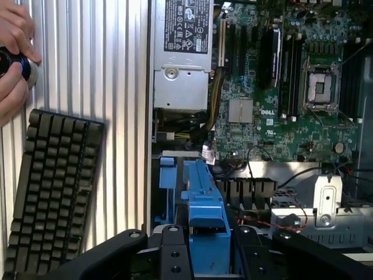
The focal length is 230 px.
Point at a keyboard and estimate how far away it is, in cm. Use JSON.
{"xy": [53, 186], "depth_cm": 40.1}
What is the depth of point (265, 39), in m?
0.382
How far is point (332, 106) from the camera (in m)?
0.439
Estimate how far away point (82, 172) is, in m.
0.396
